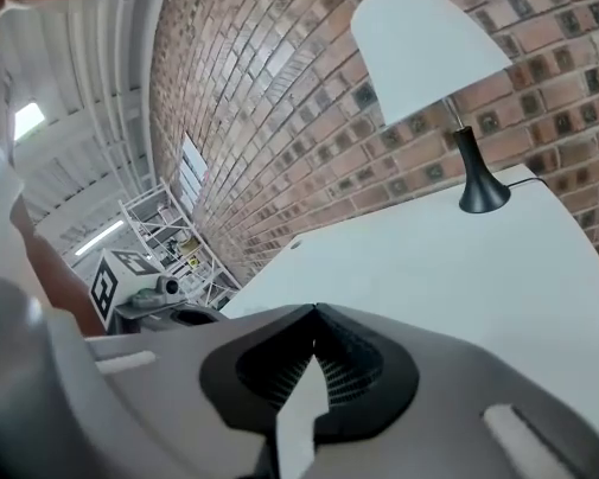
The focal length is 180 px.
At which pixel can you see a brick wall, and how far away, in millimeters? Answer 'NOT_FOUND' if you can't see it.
(x=291, y=69), 373mm
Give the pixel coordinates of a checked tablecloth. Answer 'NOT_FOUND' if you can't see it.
NOT_FOUND
